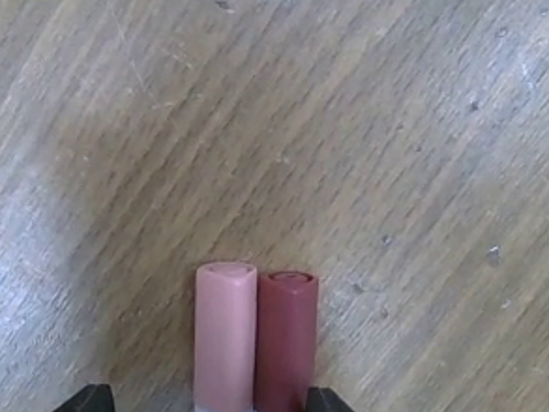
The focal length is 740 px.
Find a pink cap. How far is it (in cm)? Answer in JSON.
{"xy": [223, 353], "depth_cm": 14.9}
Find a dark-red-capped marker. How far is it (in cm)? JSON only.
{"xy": [285, 319], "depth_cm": 14.7}
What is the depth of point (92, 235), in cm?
14.9
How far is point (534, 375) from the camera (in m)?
0.164
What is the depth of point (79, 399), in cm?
13.4
